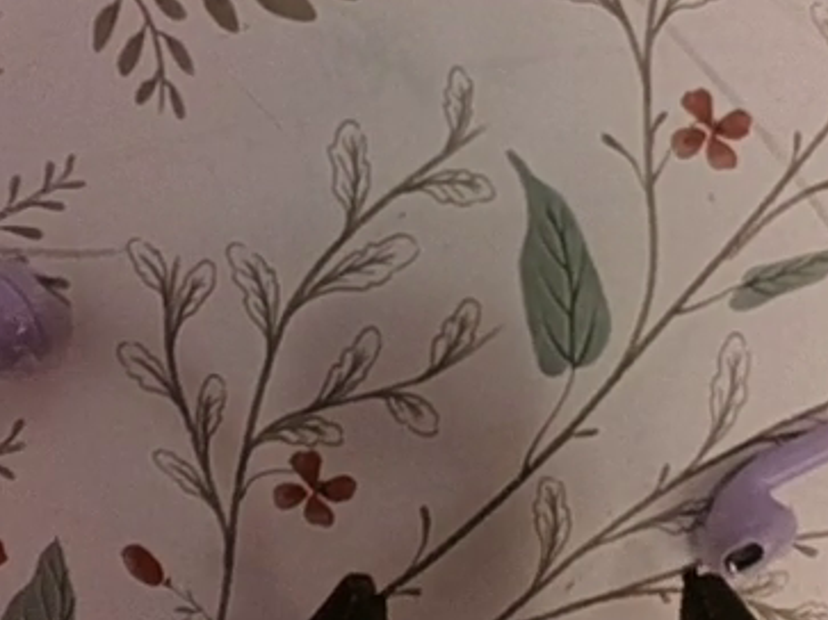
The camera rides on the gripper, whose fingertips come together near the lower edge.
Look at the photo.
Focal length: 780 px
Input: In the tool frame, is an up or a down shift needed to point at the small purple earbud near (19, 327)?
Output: Up
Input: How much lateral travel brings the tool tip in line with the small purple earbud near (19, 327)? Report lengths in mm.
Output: Left by 76 mm
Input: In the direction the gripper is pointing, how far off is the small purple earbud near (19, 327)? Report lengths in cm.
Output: 1.8 cm
